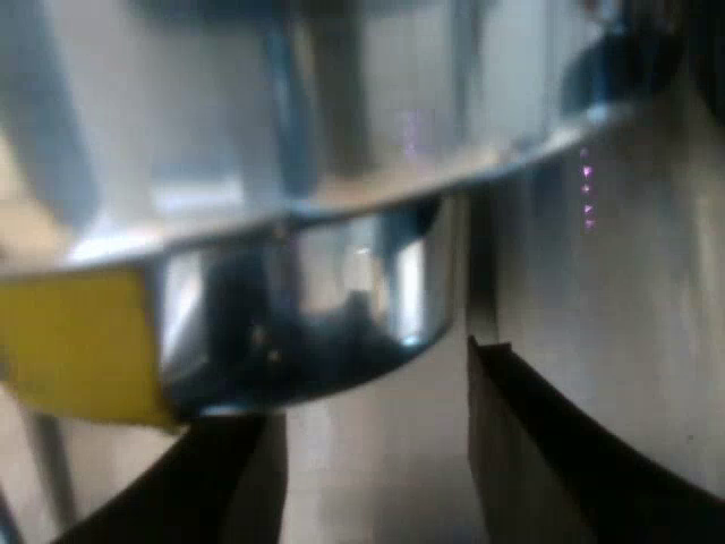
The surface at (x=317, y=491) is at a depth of 17.4 cm.
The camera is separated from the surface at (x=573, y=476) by 7.5 cm.
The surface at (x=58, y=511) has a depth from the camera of 17.8 cm.
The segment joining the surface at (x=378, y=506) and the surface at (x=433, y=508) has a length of 1.4 cm.
